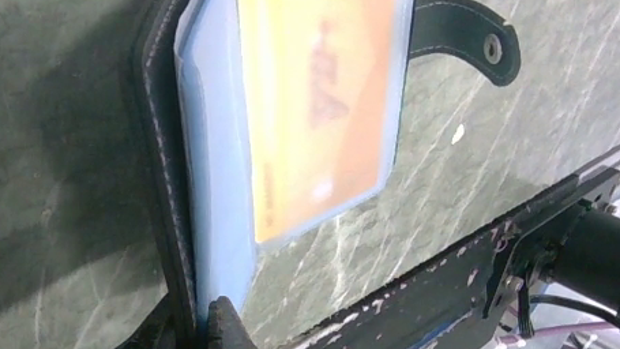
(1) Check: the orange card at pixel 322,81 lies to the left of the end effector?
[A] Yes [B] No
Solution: [B]
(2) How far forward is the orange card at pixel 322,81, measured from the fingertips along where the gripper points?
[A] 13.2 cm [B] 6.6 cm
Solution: [B]
